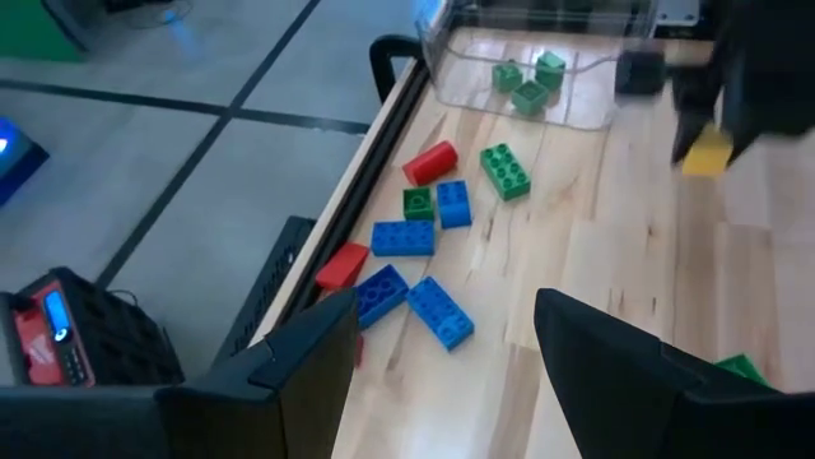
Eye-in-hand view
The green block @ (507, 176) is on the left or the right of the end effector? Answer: right
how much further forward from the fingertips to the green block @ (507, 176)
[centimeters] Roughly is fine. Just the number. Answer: 35
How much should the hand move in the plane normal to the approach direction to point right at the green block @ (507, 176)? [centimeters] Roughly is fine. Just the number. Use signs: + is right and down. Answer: 9, 4
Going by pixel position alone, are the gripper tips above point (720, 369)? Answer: yes
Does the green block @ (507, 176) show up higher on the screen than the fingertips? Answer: yes
